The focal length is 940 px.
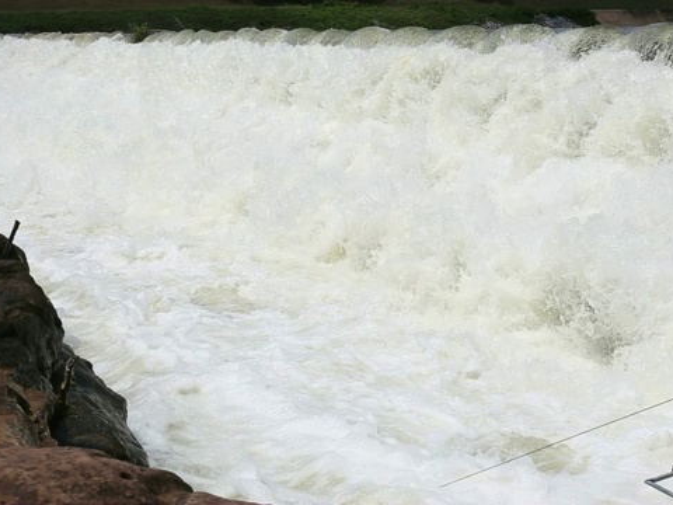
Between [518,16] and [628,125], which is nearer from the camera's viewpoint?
[628,125]

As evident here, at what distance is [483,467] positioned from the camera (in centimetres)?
418

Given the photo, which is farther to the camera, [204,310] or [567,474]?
[204,310]

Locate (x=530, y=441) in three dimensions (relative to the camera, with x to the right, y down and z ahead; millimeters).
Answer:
(904, 879, 4427)

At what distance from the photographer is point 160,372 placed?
533cm

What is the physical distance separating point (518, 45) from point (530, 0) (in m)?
15.0

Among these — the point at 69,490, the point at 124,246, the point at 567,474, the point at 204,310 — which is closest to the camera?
the point at 69,490

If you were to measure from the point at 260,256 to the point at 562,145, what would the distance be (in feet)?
8.35

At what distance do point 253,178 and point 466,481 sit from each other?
549 cm

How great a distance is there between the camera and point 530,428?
4.56 m

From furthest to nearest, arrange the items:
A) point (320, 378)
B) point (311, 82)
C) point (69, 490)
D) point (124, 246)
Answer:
point (311, 82)
point (124, 246)
point (320, 378)
point (69, 490)

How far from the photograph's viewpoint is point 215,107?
37.4ft

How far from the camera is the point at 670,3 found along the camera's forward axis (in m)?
20.7

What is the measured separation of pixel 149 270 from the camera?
291 inches

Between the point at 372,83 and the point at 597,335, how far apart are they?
4882 millimetres

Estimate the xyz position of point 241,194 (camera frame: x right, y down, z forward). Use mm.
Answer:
(-905, -556, 8971)

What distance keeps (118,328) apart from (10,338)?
75.2 inches

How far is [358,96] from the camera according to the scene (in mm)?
9650

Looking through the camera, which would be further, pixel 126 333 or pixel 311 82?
pixel 311 82

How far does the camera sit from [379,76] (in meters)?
9.65

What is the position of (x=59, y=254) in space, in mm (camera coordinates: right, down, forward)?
(-2326, 18, 7823)

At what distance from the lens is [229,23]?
2145cm

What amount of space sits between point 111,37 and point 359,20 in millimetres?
5800
